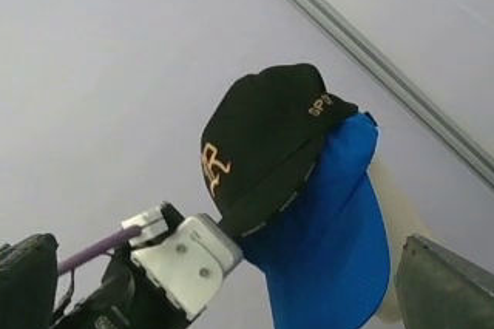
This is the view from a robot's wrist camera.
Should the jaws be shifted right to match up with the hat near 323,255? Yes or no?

Yes

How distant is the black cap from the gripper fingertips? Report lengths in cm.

~39.9 cm

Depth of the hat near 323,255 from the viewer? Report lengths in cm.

~50.5 cm

